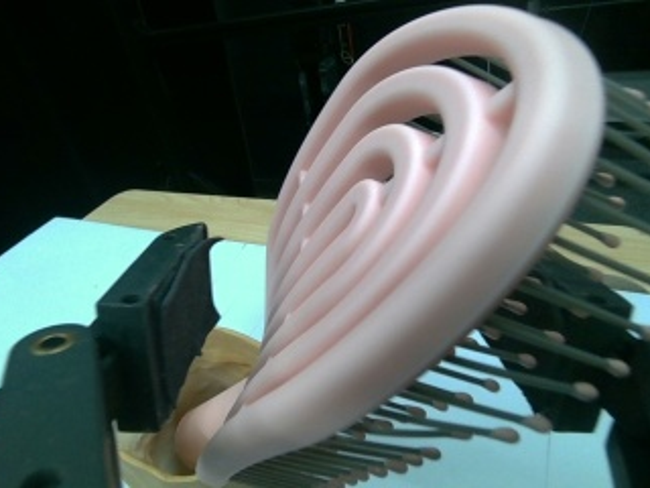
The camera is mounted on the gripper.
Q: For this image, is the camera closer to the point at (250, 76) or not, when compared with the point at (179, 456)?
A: No.
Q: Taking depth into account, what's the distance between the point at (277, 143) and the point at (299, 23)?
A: Best guess: 56.6 centimetres.
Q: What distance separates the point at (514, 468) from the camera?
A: 20.3 centimetres, roughly.
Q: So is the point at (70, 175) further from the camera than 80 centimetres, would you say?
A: Yes.
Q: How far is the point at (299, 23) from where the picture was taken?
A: About 100.5 centimetres from the camera.
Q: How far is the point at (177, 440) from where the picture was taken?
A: It's roughly 17.3 centimetres from the lens.
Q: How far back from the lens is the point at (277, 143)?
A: I'd estimate 153.9 centimetres.
